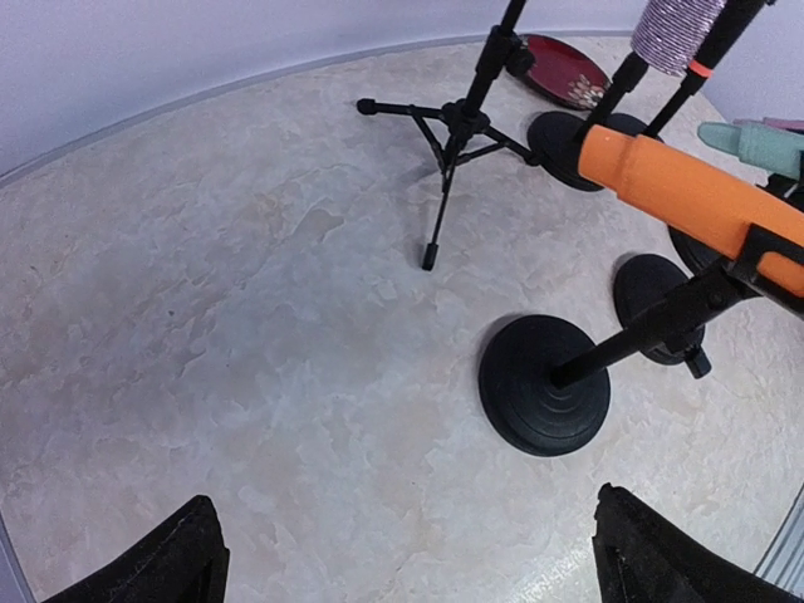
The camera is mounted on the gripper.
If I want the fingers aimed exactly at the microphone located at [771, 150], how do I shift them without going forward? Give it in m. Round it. right by 0.25, up by 0.09
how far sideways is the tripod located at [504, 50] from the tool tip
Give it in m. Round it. right by 0.07
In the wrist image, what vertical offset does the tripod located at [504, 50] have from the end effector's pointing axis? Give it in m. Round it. up by 0.12
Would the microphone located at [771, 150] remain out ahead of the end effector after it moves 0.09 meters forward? Yes.
